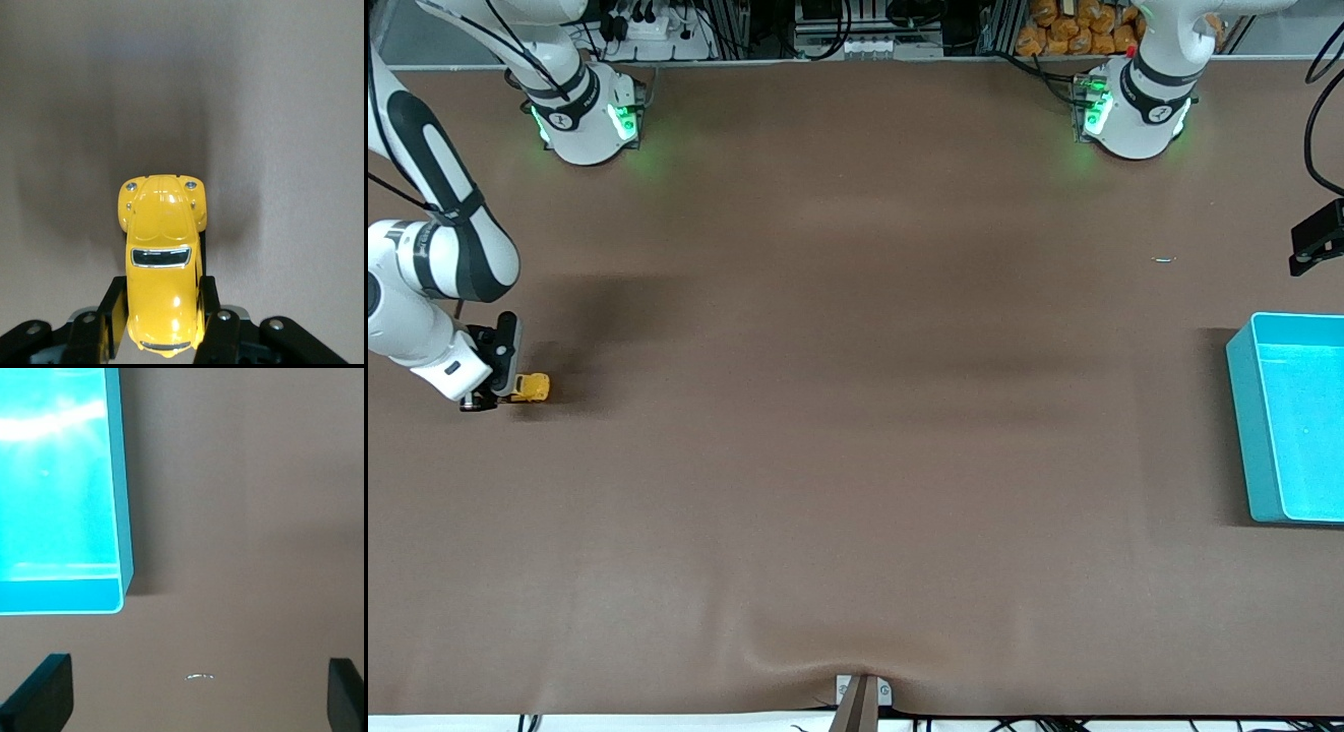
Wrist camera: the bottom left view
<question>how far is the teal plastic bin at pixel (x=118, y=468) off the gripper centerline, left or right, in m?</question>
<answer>left: 0.126 meters</answer>
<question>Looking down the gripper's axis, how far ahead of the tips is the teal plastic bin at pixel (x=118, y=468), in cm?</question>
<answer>approximately 38.5 centimeters</answer>
